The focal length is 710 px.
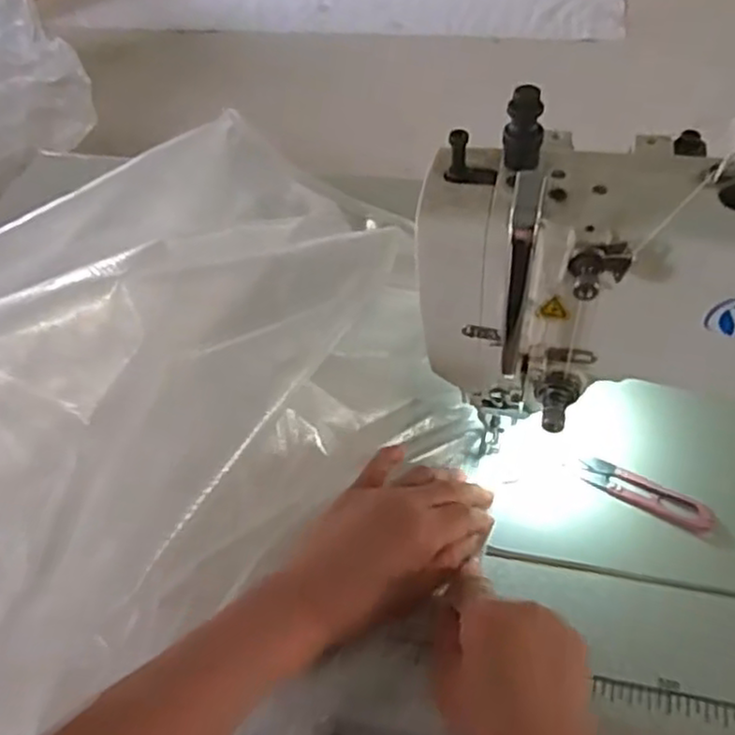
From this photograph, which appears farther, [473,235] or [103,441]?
[103,441]

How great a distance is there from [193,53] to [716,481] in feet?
8.073

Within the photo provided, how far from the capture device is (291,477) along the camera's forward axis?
0.470 meters

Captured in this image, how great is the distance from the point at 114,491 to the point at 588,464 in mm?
314

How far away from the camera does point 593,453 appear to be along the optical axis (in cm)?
49.4

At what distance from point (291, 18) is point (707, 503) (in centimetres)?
247.5

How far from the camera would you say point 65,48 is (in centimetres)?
192.0

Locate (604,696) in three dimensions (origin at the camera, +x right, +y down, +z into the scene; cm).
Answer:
(13.4, 18.6, 39.0)

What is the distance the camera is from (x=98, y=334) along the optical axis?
0.458 metres

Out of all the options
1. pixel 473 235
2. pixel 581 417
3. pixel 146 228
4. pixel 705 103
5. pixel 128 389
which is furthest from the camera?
pixel 705 103

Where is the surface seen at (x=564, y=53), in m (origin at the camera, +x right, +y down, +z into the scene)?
(0.559, -0.889, 2.032)

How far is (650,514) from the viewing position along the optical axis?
469mm

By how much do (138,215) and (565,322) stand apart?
41.1 cm

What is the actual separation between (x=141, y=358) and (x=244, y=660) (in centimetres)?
19.6

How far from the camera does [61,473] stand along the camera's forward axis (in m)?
0.403

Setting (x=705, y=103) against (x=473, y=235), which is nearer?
(x=473, y=235)

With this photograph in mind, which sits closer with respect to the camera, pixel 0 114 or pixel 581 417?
pixel 581 417

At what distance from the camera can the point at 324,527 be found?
16.54 inches

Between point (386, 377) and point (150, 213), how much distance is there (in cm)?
26.9

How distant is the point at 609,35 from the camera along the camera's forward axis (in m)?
2.314

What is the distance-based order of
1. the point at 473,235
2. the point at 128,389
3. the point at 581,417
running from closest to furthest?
the point at 473,235, the point at 128,389, the point at 581,417

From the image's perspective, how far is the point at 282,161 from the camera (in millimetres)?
728

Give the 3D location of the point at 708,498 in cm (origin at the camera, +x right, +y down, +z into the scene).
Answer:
(22.6, 8.7, 46.0)
